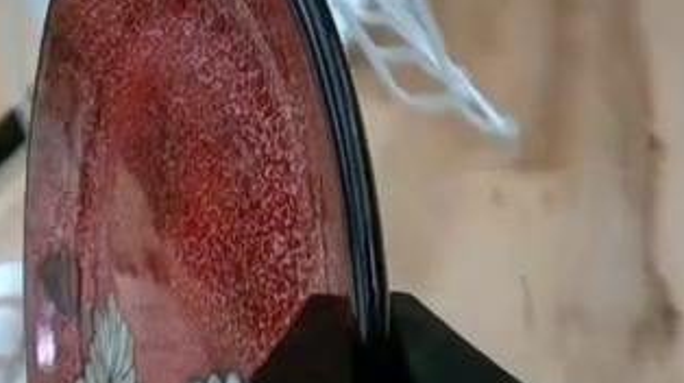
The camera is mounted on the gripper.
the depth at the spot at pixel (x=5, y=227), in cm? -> 46.0 centimetres
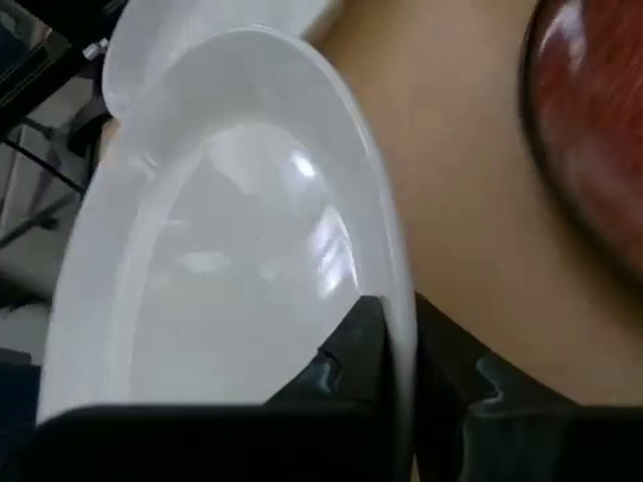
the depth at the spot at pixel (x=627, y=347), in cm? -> 12.8 centimetres
